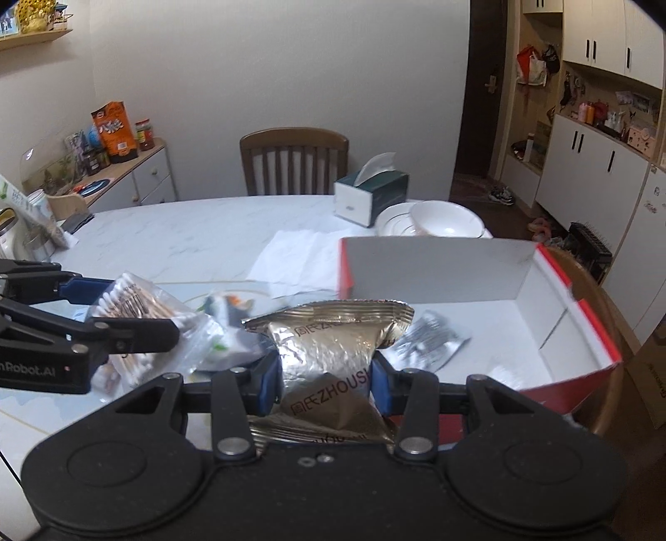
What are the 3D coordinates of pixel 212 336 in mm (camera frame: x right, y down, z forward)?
(-61, 28, 158)

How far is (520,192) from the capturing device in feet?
7.74

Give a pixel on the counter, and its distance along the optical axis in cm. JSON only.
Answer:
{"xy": [187, 233], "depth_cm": 57.6}

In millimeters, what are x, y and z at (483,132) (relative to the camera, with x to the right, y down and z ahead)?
(1556, -1499, 2526)

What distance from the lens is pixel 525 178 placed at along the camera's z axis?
2.26 metres

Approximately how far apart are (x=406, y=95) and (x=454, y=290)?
3.362 ft

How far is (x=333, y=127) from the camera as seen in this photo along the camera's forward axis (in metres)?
1.16

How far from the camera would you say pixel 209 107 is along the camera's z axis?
42.19 inches

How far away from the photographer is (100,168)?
37.27 inches

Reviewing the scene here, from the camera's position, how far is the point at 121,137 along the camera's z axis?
3.040 ft

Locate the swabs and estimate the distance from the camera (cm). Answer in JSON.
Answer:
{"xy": [128, 304], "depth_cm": 16.9}

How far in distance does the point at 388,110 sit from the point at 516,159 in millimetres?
2002

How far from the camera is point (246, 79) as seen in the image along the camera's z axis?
1008 millimetres

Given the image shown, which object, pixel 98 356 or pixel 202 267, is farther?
pixel 202 267

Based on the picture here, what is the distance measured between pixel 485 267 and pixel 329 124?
101.4 centimetres

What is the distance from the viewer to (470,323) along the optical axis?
15.39 inches

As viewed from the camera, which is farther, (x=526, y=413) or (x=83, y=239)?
(x=83, y=239)

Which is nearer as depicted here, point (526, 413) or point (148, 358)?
point (526, 413)

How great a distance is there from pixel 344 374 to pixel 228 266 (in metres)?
0.40
